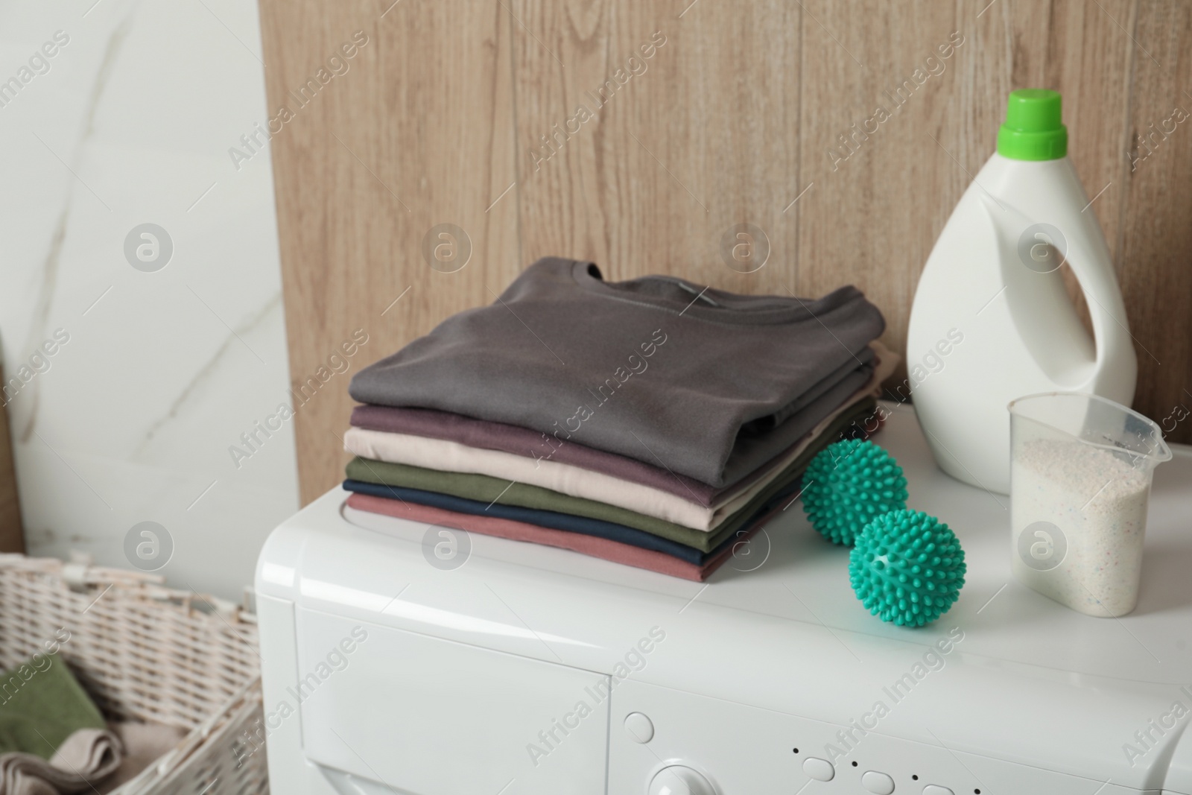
The physical length of the plastic measuring cup at (x=1082, y=497) comes to roughly 127 mm.
The span of the spiky dryer ball at (x=907, y=568) from edge to edge is 65 mm.
The actual length of the white detergent bottle at (x=1015, y=299) is close to 255 mm.
The white detergent bottle at (x=1015, y=299) measures 132 mm across.
